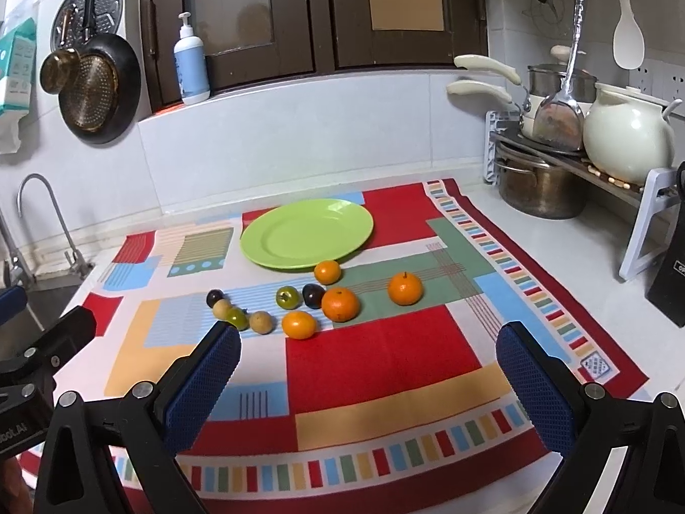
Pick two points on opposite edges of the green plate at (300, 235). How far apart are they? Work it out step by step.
Actual size: about 21.7 cm
Opposite edges: (242, 250), (371, 218)
Size in pixels = sqrt((371 - 242)^2 + (250 - 218)^2) = 133 px
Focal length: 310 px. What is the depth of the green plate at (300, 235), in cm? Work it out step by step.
Distance = focal length * actual size / size in pixels = 310 * 21.7 / 133 = 50.6 cm
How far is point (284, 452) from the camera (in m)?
0.21
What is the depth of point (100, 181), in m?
0.49
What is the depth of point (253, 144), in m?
0.55
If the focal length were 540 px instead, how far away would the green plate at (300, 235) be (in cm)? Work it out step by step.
Distance = focal length * actual size / size in pixels = 540 * 21.7 / 133 = 88.1 cm
